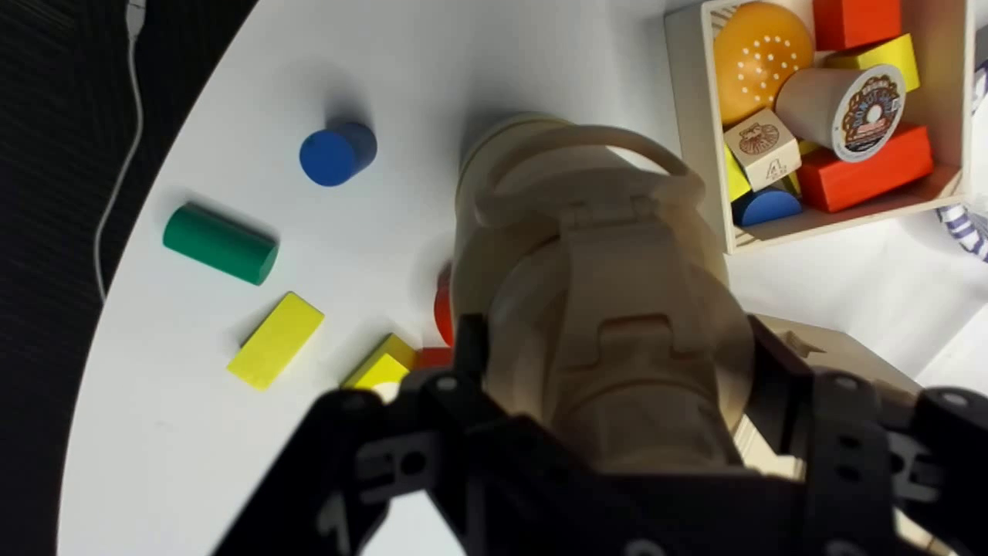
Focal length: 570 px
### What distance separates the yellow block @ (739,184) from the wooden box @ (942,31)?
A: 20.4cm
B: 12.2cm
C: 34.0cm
B

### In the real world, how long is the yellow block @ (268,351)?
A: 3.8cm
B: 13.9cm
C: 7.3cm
C

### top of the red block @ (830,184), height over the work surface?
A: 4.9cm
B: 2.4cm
A

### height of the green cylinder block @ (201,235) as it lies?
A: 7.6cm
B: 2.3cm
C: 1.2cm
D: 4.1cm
B

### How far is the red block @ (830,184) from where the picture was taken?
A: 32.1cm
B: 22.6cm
A

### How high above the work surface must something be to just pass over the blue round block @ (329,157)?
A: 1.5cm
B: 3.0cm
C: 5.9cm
C

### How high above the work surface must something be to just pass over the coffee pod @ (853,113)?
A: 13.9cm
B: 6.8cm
B

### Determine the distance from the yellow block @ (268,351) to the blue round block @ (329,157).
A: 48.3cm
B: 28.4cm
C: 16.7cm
C

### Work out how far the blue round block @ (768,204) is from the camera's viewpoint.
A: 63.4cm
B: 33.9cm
B

